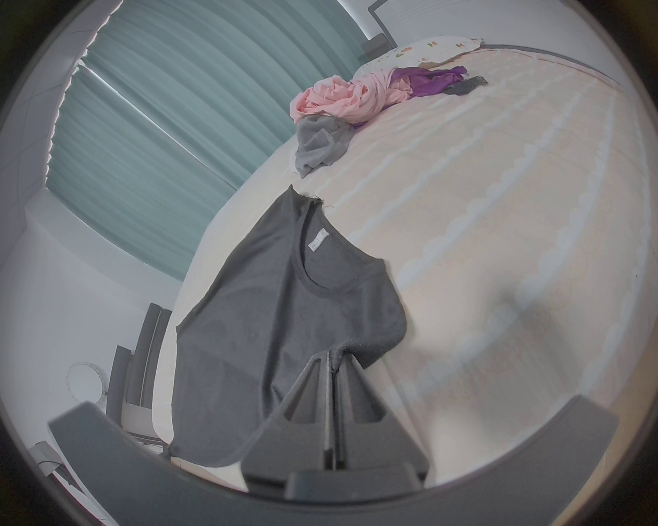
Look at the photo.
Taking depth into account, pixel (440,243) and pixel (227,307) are 34.1 centimetres apart.
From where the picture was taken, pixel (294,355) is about 16.3 centimetres away.
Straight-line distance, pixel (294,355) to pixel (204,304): 35.2 centimetres.
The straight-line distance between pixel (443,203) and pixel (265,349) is 24.5 centimetres.
